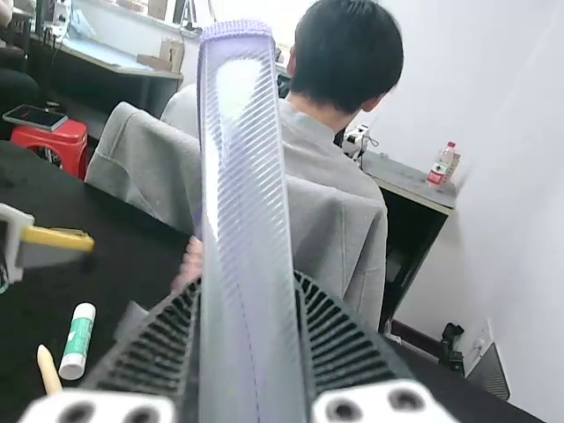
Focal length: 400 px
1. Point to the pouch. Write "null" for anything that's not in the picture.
[239, 203]
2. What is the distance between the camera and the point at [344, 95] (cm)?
67.4 cm
